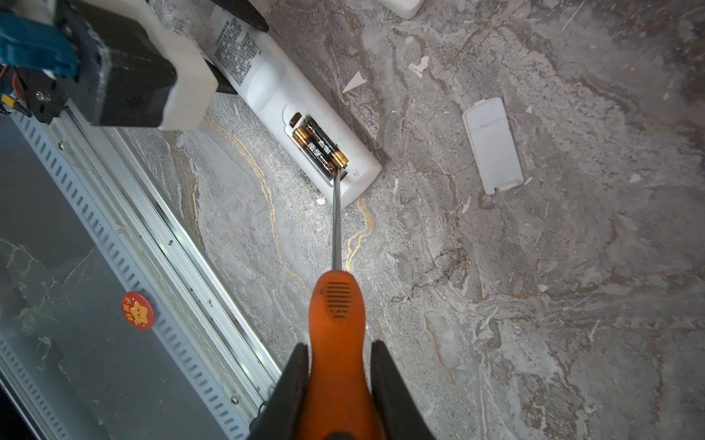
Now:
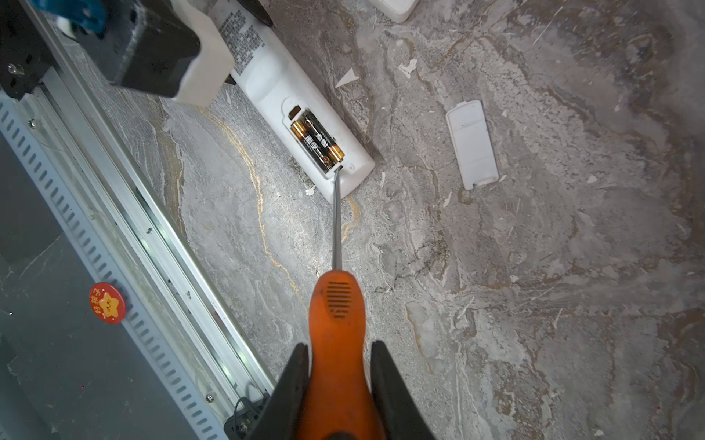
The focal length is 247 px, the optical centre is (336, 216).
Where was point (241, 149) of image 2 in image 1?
[251, 161]
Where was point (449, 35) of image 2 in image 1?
[464, 26]
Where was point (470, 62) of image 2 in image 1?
[489, 55]
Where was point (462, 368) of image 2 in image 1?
[486, 379]
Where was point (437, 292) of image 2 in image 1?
[457, 302]
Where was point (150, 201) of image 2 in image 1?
[170, 214]
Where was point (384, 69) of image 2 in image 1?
[393, 70]
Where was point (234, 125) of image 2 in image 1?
[243, 137]
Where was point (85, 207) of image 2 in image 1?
[112, 222]
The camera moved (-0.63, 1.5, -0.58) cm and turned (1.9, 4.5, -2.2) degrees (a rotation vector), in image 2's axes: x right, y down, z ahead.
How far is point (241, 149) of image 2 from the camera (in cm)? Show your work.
In image 1: (251, 161)
Lens distortion: small
Without the rotation = (251, 161) rotated by (-1.9, -4.5, 2.2) degrees = (231, 164)
Shift in y = 164 - 149 = 15 px
Pixels from centre = 164 - 216 = -52 px
Depth = (focal length * move down - pixels from centre * move ahead) / shift = (247 * 1.5 - (-52) * (-0.58)) / 15 = (370.5 - 30.16) / 15 = 340.34 / 15 = 22.7 cm
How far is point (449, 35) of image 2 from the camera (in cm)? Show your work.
In image 1: (464, 26)
Lens distortion: small, but non-square pixels can throw off triangulation
Depth by eye ~ 18.4 cm
